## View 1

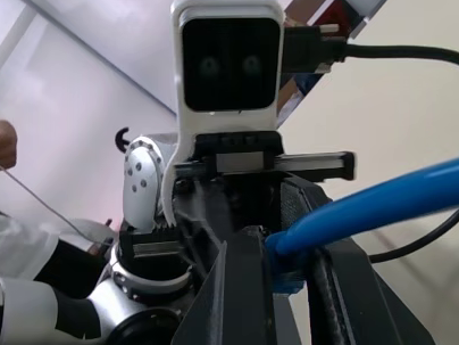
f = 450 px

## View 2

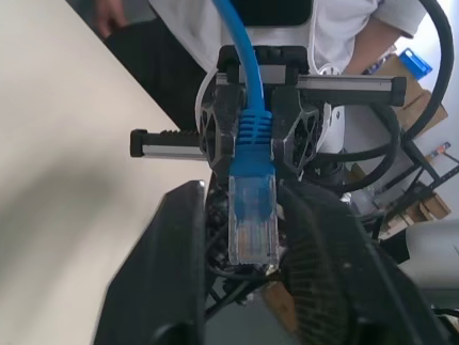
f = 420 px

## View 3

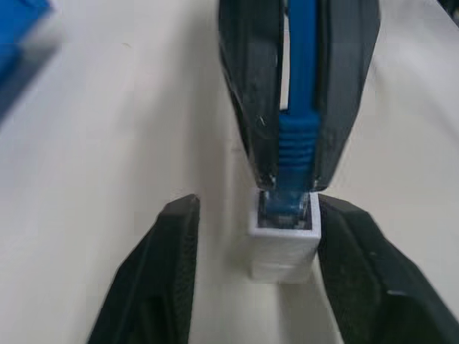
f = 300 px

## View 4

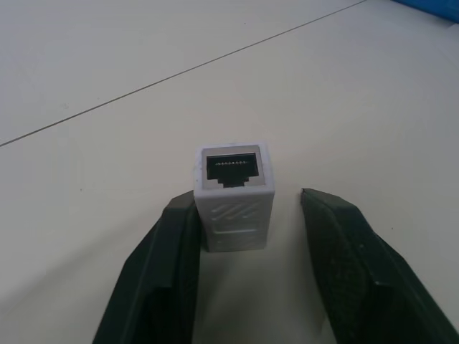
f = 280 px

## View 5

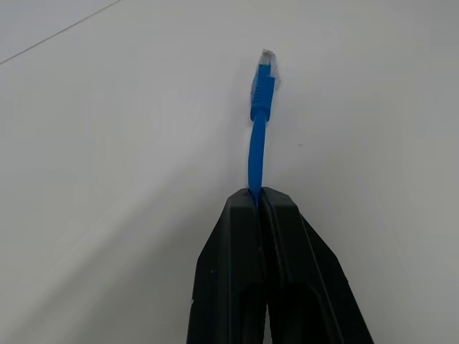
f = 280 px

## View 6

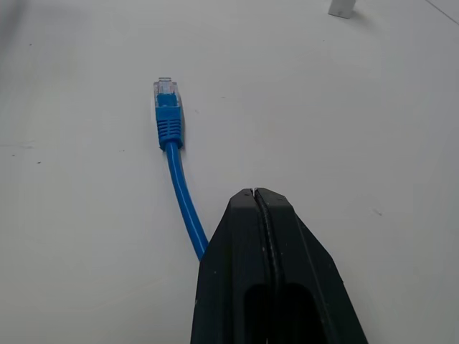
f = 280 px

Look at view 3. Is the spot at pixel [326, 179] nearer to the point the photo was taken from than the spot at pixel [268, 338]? Yes.
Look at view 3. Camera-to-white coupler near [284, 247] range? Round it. Roughly 9 centimeters.
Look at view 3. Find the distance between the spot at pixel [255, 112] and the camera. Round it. The spot at pixel [255, 112] sits about 6 centimeters away.
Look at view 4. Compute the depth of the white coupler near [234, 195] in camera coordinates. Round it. Roughly 7 centimeters from the viewpoint.
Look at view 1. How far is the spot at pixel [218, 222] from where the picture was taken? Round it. Depth: 16 centimeters.
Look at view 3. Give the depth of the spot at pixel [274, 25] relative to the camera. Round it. About 6 centimeters from the camera.
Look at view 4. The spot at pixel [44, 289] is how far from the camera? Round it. Depth: 9 centimeters.
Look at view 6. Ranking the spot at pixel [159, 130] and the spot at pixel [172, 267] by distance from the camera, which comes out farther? The spot at pixel [159, 130].
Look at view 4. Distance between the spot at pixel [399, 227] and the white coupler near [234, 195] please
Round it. Best guess: 6 centimeters.
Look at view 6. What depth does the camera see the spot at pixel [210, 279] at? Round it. I'd say 6 centimeters.
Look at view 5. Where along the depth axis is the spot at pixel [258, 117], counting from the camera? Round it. That's 12 centimeters.
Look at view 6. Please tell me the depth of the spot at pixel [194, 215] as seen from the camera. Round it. Its depth is about 11 centimeters.
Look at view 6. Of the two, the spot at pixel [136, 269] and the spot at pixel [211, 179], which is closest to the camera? The nearer one is the spot at pixel [136, 269].
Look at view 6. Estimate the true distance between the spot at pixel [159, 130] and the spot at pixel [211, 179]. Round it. Approximately 3 centimeters.
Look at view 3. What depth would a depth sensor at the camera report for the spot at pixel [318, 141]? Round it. Roughly 6 centimeters from the viewpoint.
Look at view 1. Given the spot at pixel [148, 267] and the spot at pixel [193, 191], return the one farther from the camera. the spot at pixel [148, 267]
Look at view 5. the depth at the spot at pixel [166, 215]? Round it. Roughly 11 centimeters from the viewpoint.
